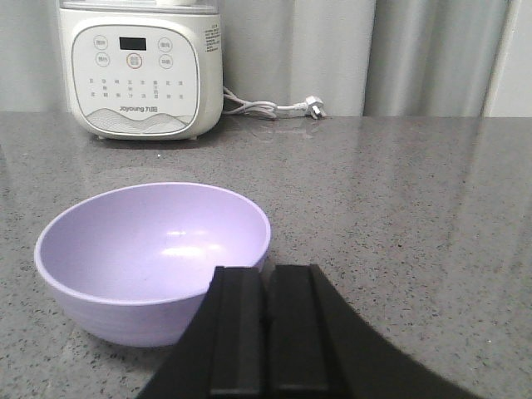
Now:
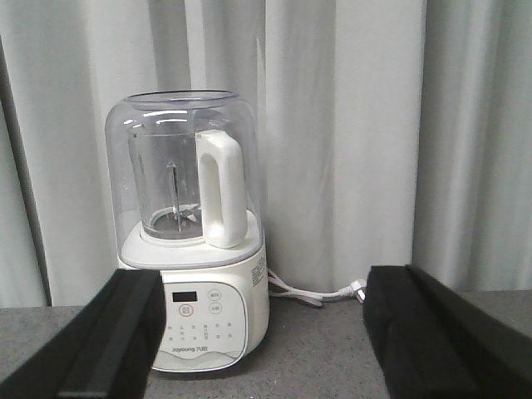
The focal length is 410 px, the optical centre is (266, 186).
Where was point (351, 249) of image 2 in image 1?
[308, 67]
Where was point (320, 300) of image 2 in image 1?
[274, 111]
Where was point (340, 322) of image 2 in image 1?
[293, 127]
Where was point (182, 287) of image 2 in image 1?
[130, 31]
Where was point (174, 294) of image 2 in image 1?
[121, 40]
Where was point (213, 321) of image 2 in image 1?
[163, 77]
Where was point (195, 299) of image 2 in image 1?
[144, 48]
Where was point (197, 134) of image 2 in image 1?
out of view
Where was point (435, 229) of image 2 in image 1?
[391, 49]
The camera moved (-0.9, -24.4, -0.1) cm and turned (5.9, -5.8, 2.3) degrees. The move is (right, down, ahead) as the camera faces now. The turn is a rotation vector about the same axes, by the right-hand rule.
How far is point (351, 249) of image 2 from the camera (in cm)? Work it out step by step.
In image 1: (308, 67)
Lens distortion: small
Corrected for the turn = (308, 67) rotated by (-5.9, 5.8, -2.3) degrees = (345, 108)
Parallax in y = 108 - 249 = -141 px
Pixels from centre = 108 - 186 = -78 px
Depth = (focal length * move down - pixels from centre * move ahead) / parallax = (410 * (-24.4) - (-78) * (-0.1)) / (-141) = (-10004 - 7.8) / (-141) = -10011.8 / (-141) = 71.0 cm
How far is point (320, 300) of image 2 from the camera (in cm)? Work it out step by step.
In image 1: (274, 111)
Lens distortion: small
Corrected for the turn = (274, 111) rotated by (-5.9, 5.8, -2.3) degrees = (313, 153)
Parallax in y = 153 - 300 = -147 px
Pixels from centre = 153 - 186 = -33 px
Depth = (focal length * move down - pixels from centre * move ahead) / parallax = (410 * (-24.4) - (-33) * (-0.1)) / (-147) = (-10004 - 3.3) / (-147) = -10007.3 / (-147) = 68.1 cm
